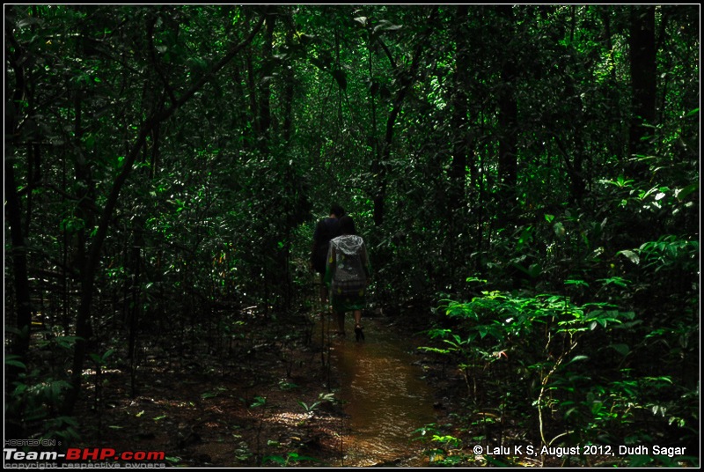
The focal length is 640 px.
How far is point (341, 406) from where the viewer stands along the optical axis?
6105 millimetres

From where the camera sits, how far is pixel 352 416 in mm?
5855

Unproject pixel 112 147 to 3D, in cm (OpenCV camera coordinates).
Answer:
(-271, -100, 723)

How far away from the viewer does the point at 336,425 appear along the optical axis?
5.56m

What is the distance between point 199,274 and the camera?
27.6ft

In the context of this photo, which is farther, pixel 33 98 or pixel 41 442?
pixel 33 98

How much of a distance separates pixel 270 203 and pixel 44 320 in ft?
15.2

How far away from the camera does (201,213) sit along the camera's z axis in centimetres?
827

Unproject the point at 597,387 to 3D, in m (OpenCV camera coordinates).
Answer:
(1.85, 1.14, 4.82)

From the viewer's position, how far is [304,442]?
16.3ft

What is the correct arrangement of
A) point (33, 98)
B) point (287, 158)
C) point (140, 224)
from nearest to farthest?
point (33, 98)
point (140, 224)
point (287, 158)

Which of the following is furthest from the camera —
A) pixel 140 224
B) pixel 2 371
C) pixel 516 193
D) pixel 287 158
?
pixel 287 158

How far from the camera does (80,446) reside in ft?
15.1

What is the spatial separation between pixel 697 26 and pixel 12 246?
25.1 ft

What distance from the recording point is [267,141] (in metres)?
10.8

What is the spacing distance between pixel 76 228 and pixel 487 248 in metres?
5.32

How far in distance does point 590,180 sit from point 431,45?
293 cm

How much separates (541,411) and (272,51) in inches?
169

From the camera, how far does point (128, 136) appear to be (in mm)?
6867

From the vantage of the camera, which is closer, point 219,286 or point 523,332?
point 523,332

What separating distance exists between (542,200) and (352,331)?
136 inches

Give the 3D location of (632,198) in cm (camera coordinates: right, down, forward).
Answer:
(260, -35, 593)

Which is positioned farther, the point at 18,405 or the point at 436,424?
the point at 436,424
